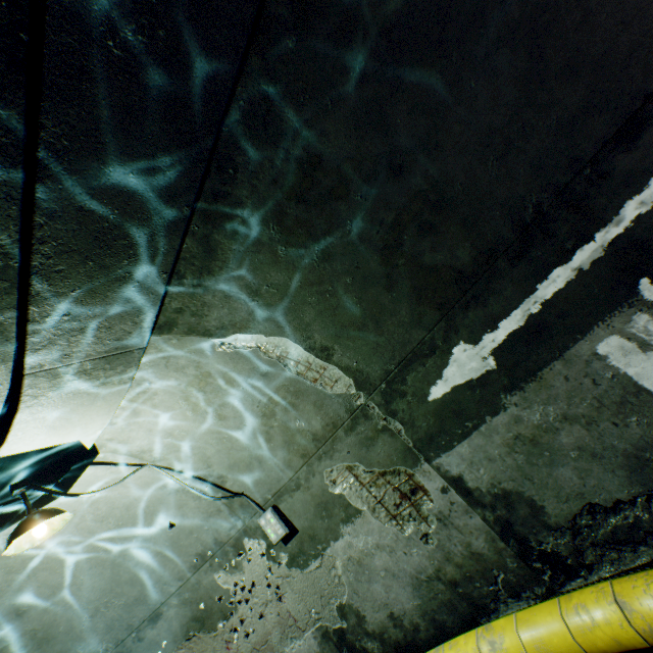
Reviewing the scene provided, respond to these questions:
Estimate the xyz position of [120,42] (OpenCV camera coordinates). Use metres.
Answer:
(-0.85, -1.17, 1.35)

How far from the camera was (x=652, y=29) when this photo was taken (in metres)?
2.01

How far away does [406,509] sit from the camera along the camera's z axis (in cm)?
382

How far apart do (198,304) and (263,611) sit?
4381mm

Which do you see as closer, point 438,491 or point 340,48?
point 340,48

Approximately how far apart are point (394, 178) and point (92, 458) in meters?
4.23

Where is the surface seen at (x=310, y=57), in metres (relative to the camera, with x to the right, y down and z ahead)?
(-0.10, -1.62, 1.97)

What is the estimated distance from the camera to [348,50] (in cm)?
201

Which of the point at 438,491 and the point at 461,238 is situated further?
the point at 438,491

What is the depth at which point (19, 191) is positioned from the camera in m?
1.55

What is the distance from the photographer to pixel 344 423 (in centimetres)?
397

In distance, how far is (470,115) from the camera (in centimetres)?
236

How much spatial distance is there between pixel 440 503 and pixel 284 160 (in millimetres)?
3716

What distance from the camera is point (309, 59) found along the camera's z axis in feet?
6.48

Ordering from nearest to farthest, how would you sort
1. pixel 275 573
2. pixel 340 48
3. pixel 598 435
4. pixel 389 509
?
pixel 340 48
pixel 598 435
pixel 389 509
pixel 275 573

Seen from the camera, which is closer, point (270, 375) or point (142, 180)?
point (142, 180)

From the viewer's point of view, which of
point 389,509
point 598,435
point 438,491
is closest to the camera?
point 598,435

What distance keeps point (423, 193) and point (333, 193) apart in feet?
2.44

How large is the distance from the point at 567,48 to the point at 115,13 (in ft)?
8.55

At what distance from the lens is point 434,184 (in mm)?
2619

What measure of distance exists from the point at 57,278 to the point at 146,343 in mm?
1017

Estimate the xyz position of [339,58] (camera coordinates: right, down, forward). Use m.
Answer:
(0.08, -1.66, 2.03)

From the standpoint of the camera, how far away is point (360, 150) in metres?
2.44
